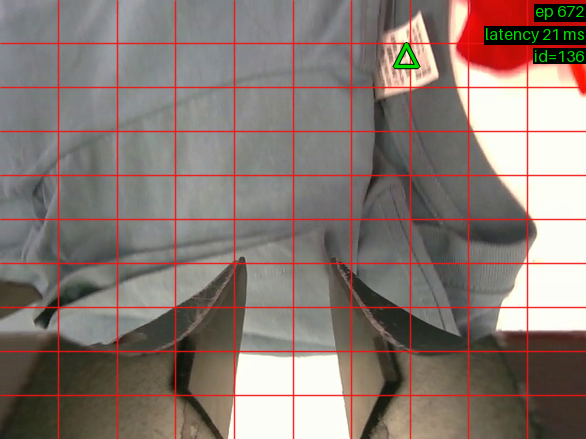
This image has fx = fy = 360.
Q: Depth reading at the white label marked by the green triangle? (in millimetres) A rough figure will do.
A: 156 millimetres
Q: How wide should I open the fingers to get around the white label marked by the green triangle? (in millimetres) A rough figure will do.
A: 22 millimetres
